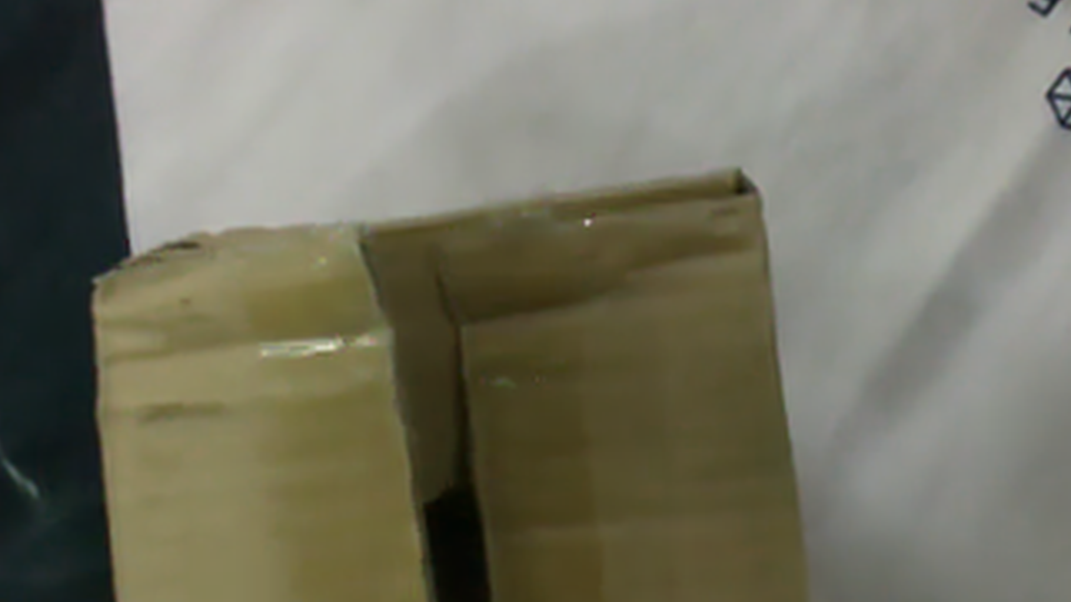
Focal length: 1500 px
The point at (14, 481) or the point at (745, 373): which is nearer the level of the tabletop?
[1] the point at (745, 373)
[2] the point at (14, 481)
2
